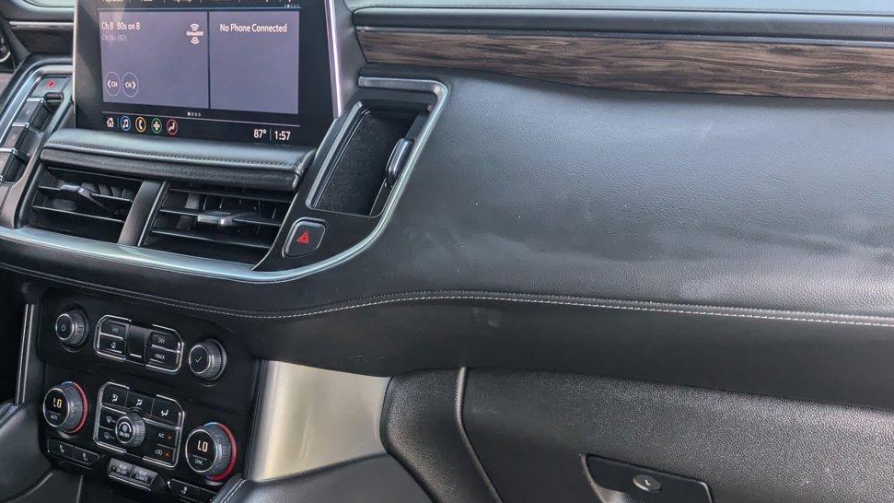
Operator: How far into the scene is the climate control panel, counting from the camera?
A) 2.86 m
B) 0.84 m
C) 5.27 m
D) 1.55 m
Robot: D) 1.55 m
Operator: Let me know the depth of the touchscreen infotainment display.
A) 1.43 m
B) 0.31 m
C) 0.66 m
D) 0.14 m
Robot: A) 1.43 m
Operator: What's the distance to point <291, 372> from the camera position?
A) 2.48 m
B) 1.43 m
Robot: B) 1.43 m
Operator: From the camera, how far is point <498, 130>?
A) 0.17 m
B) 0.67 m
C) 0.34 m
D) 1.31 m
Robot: D) 1.31 m
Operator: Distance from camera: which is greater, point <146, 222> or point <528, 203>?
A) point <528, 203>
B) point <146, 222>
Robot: B) point <146, 222>
